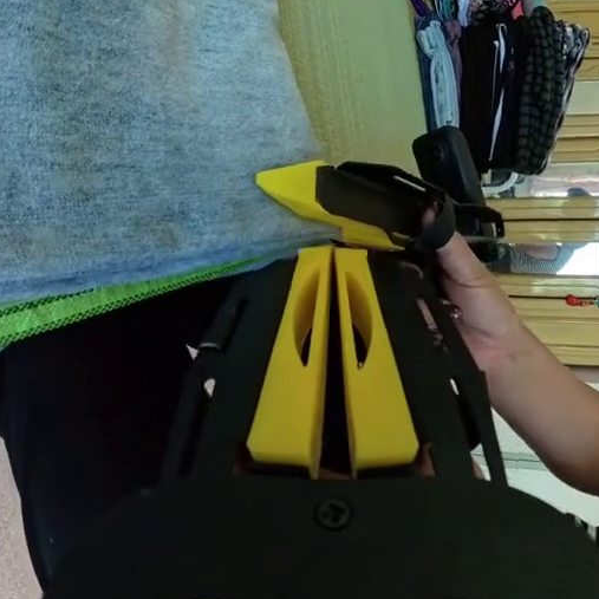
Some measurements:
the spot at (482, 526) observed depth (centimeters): 5
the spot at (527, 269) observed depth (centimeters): 168
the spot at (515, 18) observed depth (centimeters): 62
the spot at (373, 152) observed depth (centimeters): 52
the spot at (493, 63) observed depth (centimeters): 68
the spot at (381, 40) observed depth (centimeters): 55
